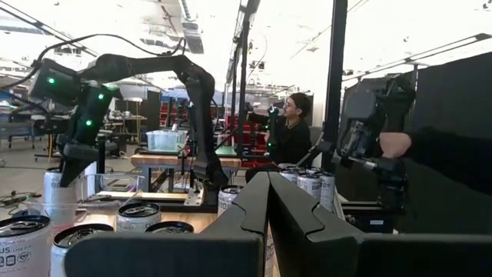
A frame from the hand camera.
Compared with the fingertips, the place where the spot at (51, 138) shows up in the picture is higher.
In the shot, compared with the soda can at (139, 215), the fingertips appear higher.
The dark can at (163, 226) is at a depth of 30.0 cm.
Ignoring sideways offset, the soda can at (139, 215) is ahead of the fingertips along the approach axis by 17.7 cm.
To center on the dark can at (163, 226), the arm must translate left.
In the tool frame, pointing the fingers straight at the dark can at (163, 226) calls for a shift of 11.3 cm left and 14.4 cm down.
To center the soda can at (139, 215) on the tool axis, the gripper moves 15.3 cm left and 14.8 cm down.
